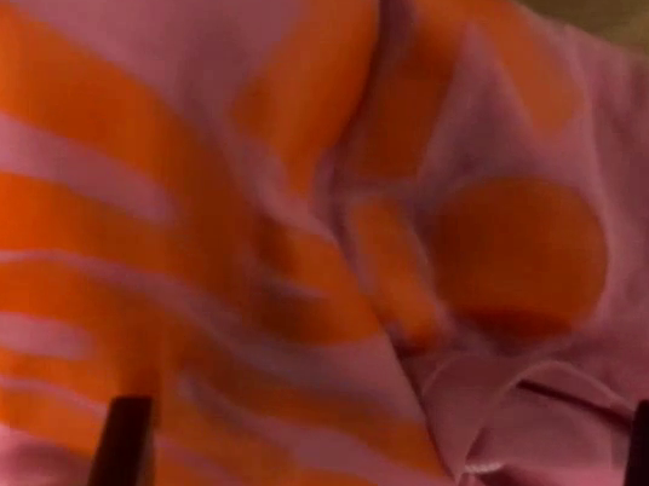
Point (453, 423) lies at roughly 7 inches from the camera.
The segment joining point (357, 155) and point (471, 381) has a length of 2 inches.
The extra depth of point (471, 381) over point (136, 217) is 1 inch.
